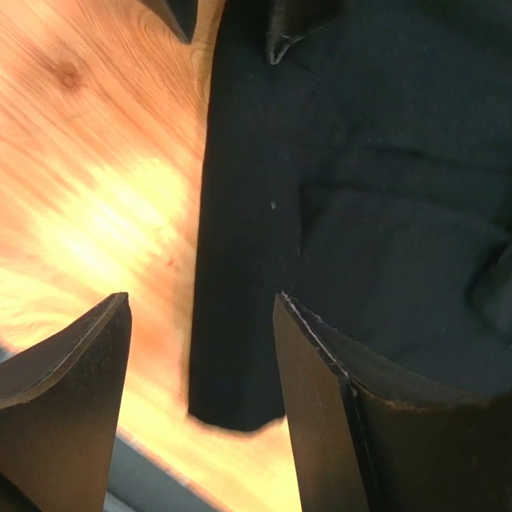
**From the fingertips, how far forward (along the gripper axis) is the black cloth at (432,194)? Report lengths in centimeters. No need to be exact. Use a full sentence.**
The forward offset of the black cloth at (432,194) from the gripper's fingertips along the gripper's pointing direction is 10 centimeters.

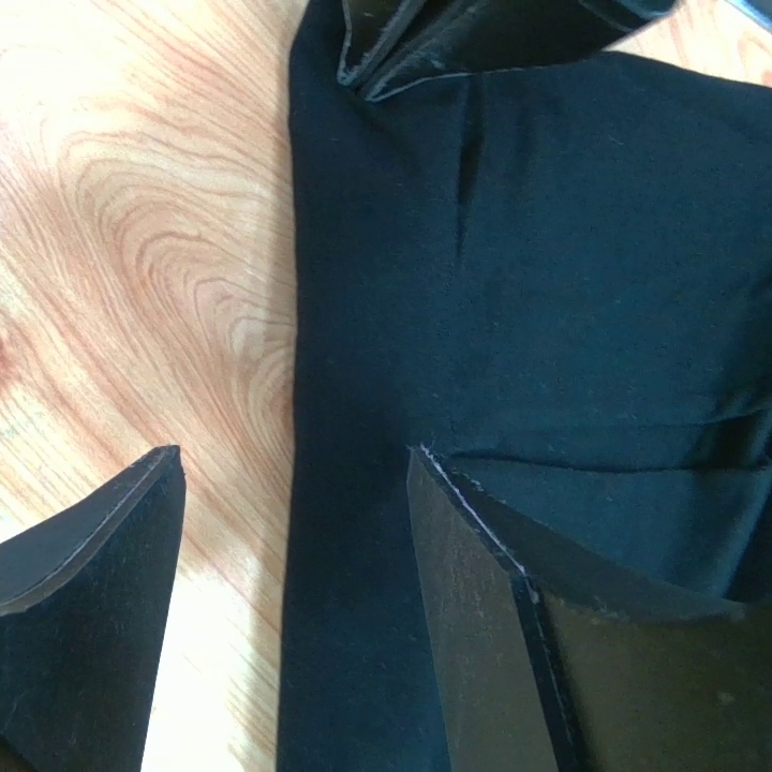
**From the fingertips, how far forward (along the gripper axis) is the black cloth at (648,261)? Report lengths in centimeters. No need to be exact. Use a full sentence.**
The forward offset of the black cloth at (648,261) from the gripper's fingertips along the gripper's pointing direction is 10 centimeters.

